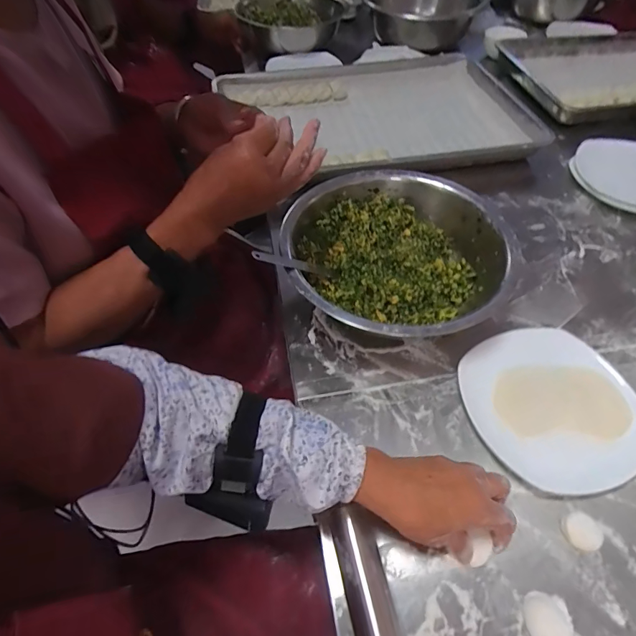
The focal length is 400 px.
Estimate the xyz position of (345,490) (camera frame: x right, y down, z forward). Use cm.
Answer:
(2.0, 12.7, 29.7)

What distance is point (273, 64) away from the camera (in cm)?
95.8

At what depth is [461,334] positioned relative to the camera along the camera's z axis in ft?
1.61

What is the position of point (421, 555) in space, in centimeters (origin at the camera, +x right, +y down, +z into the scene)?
(9.3, 21.3, 36.1)

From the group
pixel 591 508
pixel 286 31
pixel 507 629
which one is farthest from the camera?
pixel 286 31

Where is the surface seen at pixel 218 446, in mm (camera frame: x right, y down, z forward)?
(-74, 96, 299)

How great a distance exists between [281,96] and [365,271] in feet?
1.88

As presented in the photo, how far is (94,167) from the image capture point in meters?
0.37

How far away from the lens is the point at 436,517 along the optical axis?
30.7 cm

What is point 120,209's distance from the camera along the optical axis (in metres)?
0.38

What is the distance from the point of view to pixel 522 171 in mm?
741

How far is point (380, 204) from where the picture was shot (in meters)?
0.58

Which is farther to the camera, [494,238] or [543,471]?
[494,238]

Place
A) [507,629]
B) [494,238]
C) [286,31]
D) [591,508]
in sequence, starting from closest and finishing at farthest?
1. [507,629]
2. [591,508]
3. [494,238]
4. [286,31]

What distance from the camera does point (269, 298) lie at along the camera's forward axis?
2.089 ft

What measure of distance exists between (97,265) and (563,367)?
0.49 metres

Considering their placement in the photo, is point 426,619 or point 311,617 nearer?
point 426,619

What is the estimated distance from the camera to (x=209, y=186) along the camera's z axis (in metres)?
0.37

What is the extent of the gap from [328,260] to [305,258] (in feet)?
0.10

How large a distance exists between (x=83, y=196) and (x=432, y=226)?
0.42m

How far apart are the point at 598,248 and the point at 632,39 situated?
30.37 inches

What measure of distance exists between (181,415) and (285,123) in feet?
0.96

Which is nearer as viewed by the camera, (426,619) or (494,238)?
(426,619)
